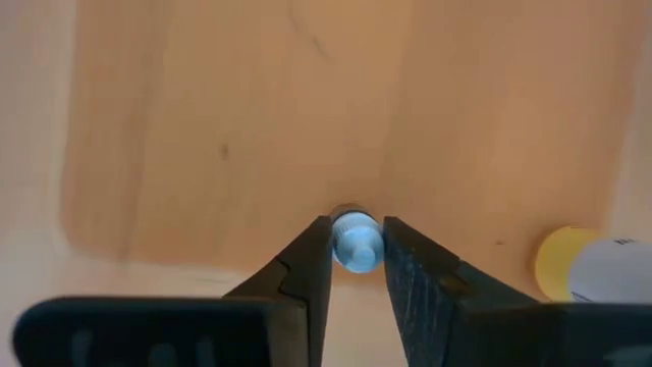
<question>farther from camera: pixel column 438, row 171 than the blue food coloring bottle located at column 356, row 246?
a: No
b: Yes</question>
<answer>b: Yes</answer>
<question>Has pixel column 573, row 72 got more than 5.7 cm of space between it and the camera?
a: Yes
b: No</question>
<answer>a: Yes</answer>
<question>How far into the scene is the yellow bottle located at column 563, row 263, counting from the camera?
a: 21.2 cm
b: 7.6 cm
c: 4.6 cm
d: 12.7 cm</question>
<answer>d: 12.7 cm</answer>
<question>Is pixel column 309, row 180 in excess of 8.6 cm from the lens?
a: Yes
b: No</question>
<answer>a: Yes</answer>
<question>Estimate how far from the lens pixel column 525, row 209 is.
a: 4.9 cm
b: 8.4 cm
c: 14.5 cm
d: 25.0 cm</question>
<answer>c: 14.5 cm</answer>
